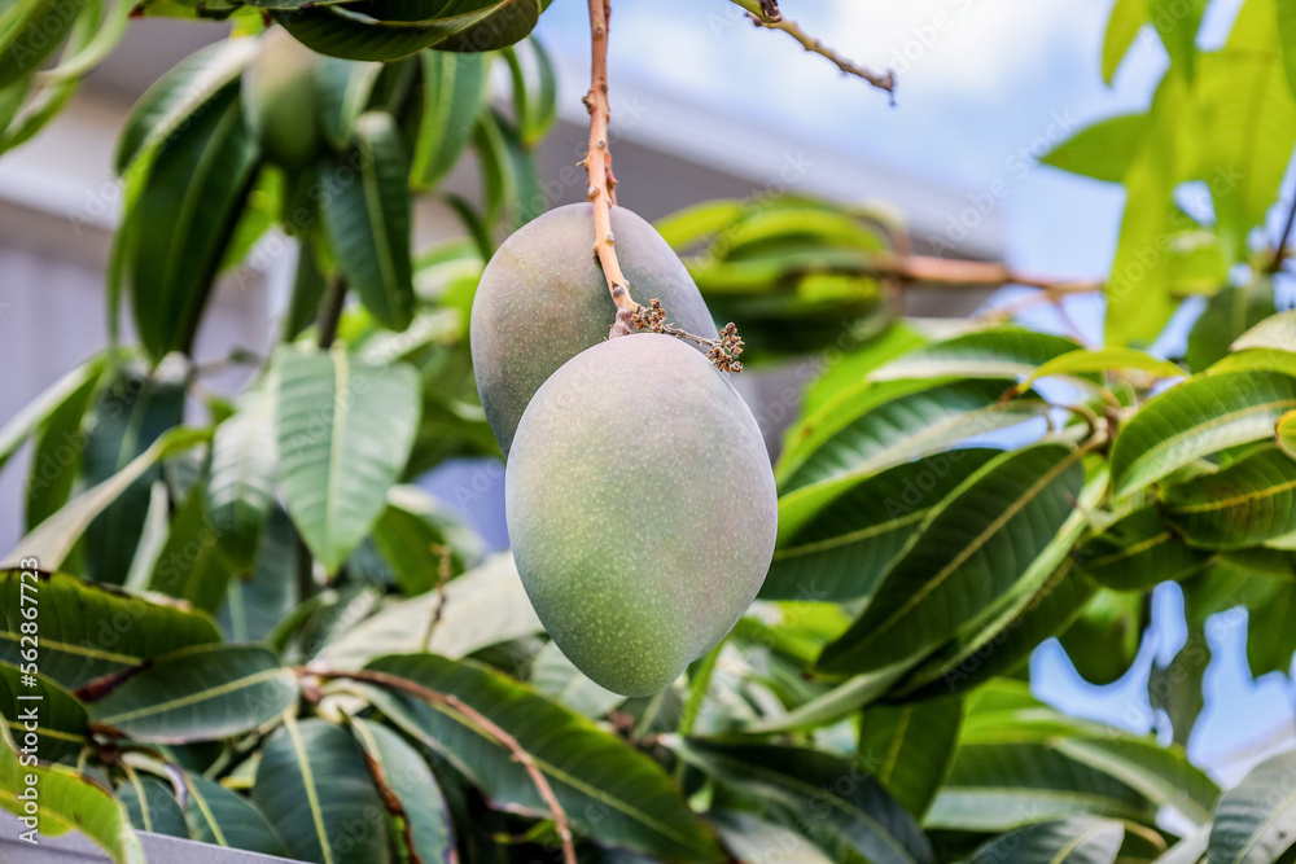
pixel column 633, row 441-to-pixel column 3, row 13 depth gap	253 millimeters
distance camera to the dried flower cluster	539 millimeters
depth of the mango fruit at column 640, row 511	478 millimeters
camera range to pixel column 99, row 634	750 millimeters
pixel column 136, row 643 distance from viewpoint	762 millimeters
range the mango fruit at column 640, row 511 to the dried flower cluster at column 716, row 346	81 millimeters
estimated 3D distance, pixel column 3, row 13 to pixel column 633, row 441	412 millimeters
